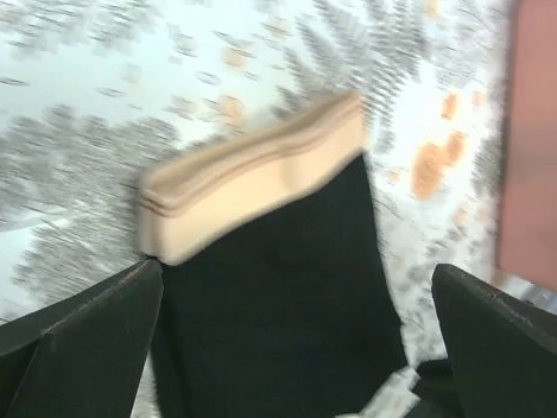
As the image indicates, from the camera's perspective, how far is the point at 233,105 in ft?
0.786

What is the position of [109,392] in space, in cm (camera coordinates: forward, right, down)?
(11.2, -4.0, 4.4)

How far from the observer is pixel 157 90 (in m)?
0.212

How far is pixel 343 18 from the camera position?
27.5 cm

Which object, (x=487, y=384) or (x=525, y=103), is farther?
(x=525, y=103)

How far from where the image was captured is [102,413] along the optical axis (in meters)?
0.109

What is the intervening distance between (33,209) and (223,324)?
115 mm

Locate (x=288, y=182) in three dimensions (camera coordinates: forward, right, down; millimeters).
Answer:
(248, 5, -14)

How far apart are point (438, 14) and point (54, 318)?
33.1cm

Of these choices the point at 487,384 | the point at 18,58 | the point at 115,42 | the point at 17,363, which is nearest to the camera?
the point at 17,363

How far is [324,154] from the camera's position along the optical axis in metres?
0.256

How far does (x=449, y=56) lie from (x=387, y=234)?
0.146m

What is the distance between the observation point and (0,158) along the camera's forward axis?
7.04 inches

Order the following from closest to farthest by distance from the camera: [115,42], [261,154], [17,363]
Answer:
[17,363] → [115,42] → [261,154]

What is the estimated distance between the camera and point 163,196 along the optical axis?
0.203 metres

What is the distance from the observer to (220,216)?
22.4 centimetres

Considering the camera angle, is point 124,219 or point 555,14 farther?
point 555,14

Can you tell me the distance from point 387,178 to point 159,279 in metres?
0.223

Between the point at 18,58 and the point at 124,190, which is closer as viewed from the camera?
the point at 18,58

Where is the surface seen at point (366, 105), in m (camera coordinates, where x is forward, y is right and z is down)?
(0.305, 0.058, -0.068)

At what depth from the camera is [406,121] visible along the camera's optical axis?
0.338 metres

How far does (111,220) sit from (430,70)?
25.4cm

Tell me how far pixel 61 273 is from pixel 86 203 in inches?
1.25
